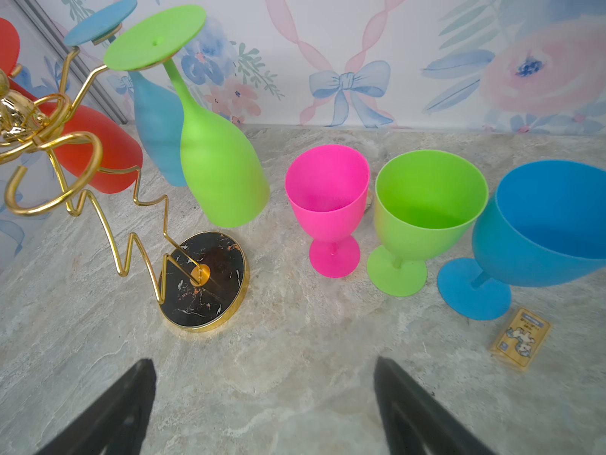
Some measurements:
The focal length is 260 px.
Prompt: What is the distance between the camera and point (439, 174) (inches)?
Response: 10.6 in

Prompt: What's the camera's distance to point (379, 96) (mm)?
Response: 497 mm

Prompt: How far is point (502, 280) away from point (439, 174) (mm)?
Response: 105 mm

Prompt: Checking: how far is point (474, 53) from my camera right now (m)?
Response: 0.417 m

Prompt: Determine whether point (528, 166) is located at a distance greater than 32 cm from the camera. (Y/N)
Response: N

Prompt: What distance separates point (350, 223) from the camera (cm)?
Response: 26.9 cm

